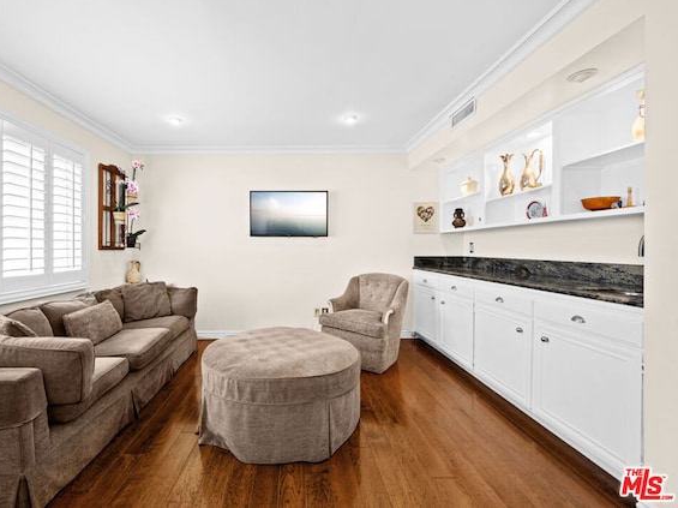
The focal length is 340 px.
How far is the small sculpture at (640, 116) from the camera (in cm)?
211.7
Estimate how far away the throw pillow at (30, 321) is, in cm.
233.0
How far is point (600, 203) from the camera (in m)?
2.363
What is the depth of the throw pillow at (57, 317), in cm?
262.9
